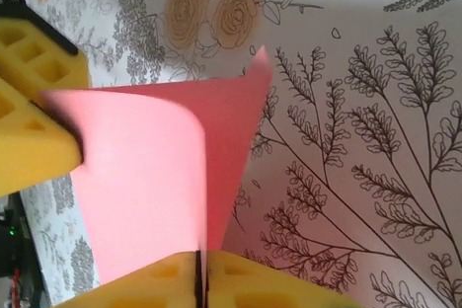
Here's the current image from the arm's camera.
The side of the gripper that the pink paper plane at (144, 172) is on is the left.
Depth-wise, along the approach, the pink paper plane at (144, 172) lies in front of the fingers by three centimetres.
